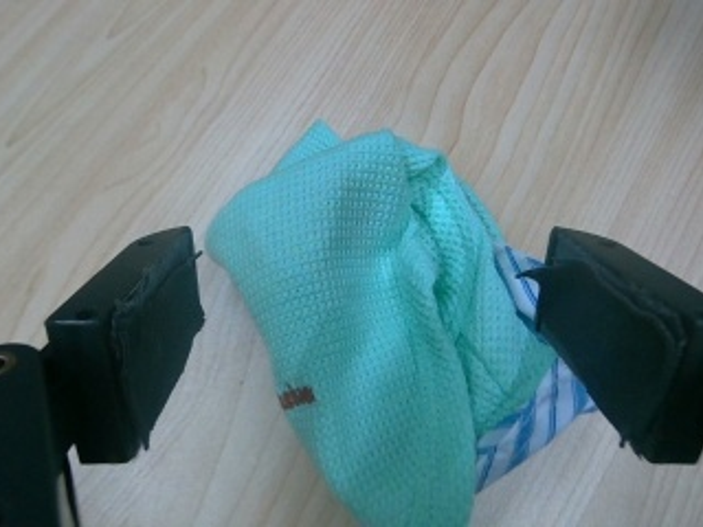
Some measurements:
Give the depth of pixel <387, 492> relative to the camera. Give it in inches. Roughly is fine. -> Estimated at 5in.
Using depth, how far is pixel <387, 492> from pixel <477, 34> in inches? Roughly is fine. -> Looks like 8in.
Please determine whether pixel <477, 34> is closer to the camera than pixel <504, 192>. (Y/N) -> N
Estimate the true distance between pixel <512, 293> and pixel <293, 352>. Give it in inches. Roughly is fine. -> The distance is about 3in.
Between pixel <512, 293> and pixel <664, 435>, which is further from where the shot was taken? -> Looks like pixel <512, 293>.
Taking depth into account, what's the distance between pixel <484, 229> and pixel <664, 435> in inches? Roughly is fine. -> About 4in, straight-line.
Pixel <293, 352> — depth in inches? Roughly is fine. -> Roughly 5in.
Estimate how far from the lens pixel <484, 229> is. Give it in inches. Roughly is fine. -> 6in.
